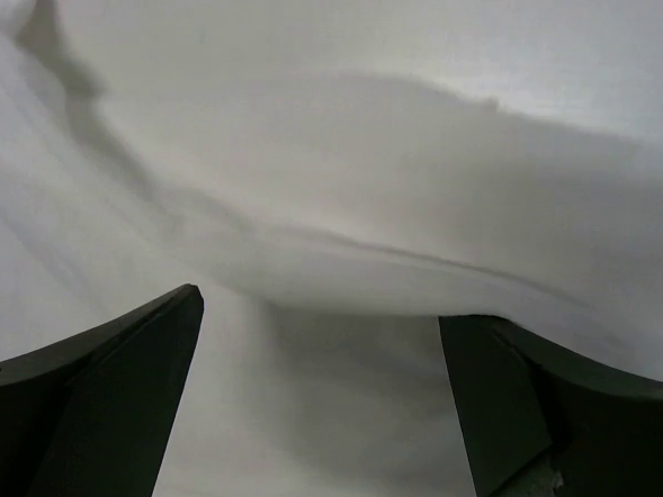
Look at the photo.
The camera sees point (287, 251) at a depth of 172 millimeters.
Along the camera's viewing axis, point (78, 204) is 218 millimeters out.
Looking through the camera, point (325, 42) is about 159 millimeters away.
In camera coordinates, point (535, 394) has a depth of 78 millimeters.
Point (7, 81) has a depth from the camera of 226 millimeters.
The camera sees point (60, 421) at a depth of 75 millimeters.
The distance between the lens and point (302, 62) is 164 millimeters.
